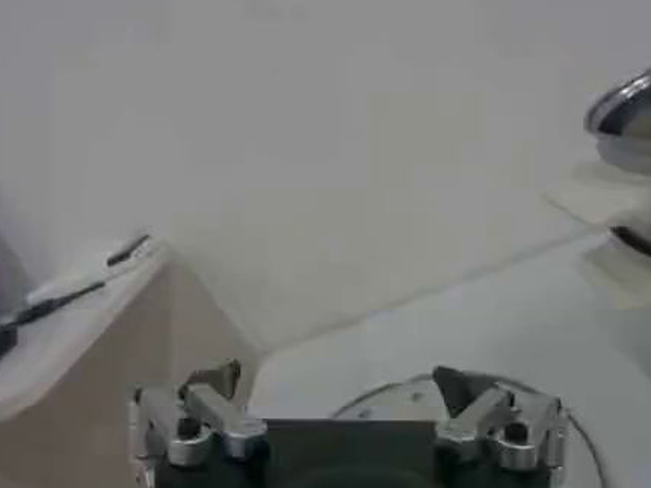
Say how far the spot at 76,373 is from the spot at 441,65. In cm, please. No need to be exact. Approximately 71 centimetres.
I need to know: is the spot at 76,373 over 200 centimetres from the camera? No.
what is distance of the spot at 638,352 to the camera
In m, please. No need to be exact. Looks like 0.44 metres.
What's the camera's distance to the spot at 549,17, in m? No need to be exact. It's about 0.60 metres away.
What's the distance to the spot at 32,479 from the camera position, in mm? About 843 millimetres.
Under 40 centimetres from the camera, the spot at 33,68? No.
